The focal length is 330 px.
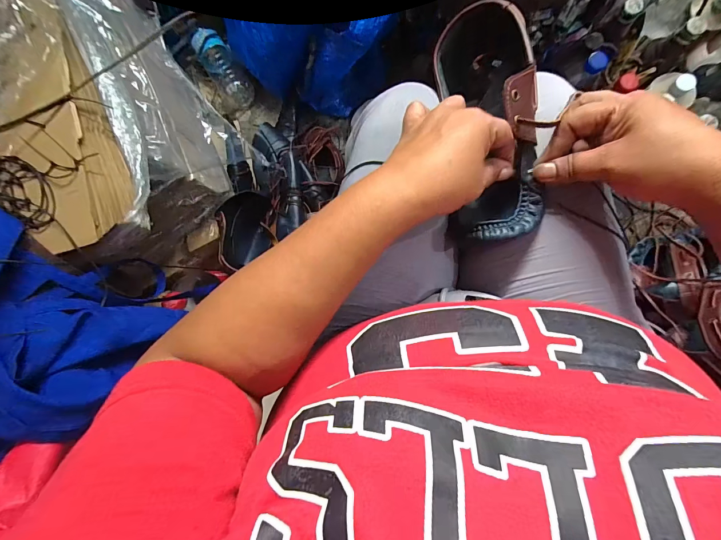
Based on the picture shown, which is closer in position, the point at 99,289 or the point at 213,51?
the point at 99,289

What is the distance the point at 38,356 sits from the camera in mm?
309

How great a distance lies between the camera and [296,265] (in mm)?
221

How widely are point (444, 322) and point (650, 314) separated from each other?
0.554 metres

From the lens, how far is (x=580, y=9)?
0.669 metres

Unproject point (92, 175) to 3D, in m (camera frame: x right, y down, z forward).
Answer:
(-0.297, -0.105, 0.365)

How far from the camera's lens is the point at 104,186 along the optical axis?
370 mm

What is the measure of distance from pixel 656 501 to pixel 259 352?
0.201 m

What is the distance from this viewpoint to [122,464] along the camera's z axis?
15.6 cm

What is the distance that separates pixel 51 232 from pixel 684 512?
51.2 centimetres

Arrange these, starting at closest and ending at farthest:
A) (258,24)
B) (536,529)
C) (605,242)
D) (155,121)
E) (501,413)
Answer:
(536,529) < (501,413) < (605,242) < (155,121) < (258,24)

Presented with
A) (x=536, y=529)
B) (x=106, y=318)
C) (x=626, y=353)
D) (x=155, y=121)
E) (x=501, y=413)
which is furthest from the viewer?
(x=155, y=121)

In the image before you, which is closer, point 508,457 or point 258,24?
point 508,457

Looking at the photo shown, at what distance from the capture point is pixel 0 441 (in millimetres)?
294

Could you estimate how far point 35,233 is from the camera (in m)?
0.345

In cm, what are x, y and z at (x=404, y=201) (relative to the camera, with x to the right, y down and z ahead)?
(3.0, -4.7, 22.4)

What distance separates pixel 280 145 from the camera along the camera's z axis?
2.480 feet

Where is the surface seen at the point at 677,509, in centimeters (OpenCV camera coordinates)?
(10.6, 8.0, 11.0)

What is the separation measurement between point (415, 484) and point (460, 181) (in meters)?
0.193

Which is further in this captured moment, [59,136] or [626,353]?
[59,136]

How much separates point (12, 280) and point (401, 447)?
0.409 meters

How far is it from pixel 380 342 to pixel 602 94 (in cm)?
26.2

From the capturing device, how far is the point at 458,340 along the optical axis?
20.4 cm
